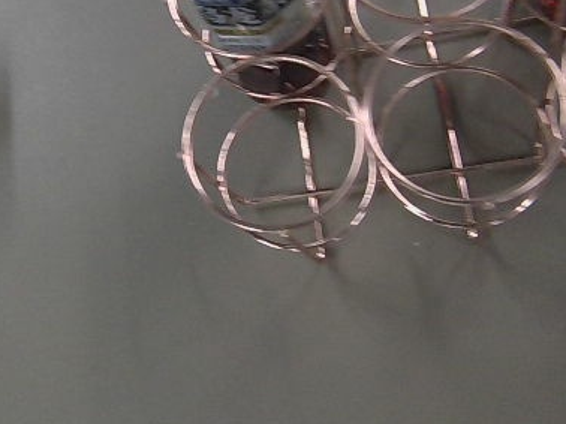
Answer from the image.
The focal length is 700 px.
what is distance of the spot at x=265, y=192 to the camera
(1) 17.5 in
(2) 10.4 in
1
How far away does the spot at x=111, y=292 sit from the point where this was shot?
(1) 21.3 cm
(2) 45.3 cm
2
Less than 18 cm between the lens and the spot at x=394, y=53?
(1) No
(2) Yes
1
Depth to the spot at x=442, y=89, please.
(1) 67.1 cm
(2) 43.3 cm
2
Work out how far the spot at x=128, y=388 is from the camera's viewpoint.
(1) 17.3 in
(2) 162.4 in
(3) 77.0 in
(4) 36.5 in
1
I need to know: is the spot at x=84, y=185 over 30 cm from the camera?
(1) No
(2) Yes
2
